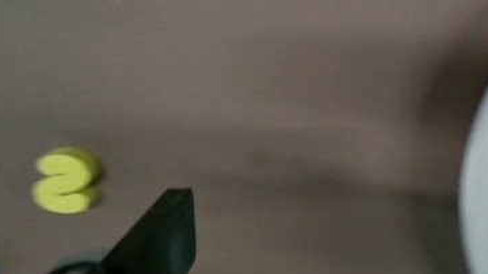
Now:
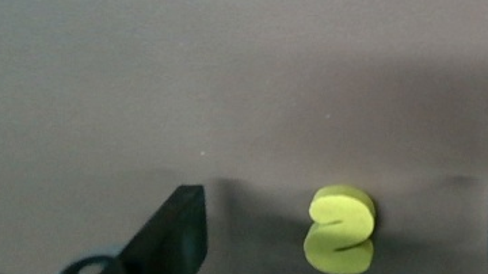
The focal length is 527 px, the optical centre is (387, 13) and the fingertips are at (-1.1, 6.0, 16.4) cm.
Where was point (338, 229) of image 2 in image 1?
[61, 180]
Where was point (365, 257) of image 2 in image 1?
[82, 200]
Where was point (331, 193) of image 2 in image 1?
[59, 153]
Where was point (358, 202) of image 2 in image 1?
[78, 161]
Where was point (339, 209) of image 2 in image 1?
[63, 165]
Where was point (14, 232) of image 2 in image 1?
out of view
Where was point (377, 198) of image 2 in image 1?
[100, 157]
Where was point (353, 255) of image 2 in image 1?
[72, 199]
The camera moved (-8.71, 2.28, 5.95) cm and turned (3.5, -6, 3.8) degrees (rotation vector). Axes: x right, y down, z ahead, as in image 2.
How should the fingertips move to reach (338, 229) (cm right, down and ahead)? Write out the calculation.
Same point in image 1: (61, 180)
Lens distortion: small
With the camera's turn undone = (61, 180) rotated by (-3.5, 6, -3.8) degrees = (139, 225)
Disparity in x = 139 - 338 = -199 px
Pixels from centre = 139 - 387 = -248 px
Depth = (focal length * move right - pixels from centre * move ahead) / disparity = (527 * (-8.71) - (-248) * 5.95) / (-199) = (-4590.17 - (-1475.6)) / (-199) = -3114.57 / (-199) = 15.7 cm
Right of the camera = (x - centre x) * depth / focal length = (338 - 387) * 15.7 / 527 = -1.5 cm
Down from the camera = (y - centre y) * depth / focal length = (229 - 13) * 15.7 / 527 = 6.4 cm
From the fingertips = (right, down, depth) - fingertips = (-1.5, 6.4, 15.7) - (-1.1, 6.0, 16.4) = (-0.4, 0.4, -0.7) cm
Would the fingertips close on that exact spot? yes
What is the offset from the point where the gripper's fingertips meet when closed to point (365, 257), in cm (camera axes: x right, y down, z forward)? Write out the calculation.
Same point in image 1: (82, 200)
Lens distortion: small
With the camera's turn undone = (82, 200) rotated by (-3.5, 6, -3.8) degrees = (159, 244)
Disparity in x = 159 - 365 = -206 px
Pixels from centre = 159 - 387 = -228 px
Depth = (focal length * move right - pixels from centre * move ahead) / disparity = (527 * (-8.71) - (-228) * 5.95) / (-206) = (-4590.17 - (-1356.6)) / (-206) = -3233.57 / (-206) = 15.7 cm
Right of the camera = (x - centre x) * depth / focal length = (365 - 387) * 15.7 / 527 = -0.7 cm
Down from the camera = (y - centre y) * depth / focal length = (257 - 13) * 15.7 / 527 = 7.3 cm
From the fingertips = (right, down, depth) - fingertips = (-0.7, 7.3, 15.7) - (-1.1, 6.0, 16.4) = (0.4, 1.3, -0.7) cm
Would the fingertips close on that exact spot? maybe
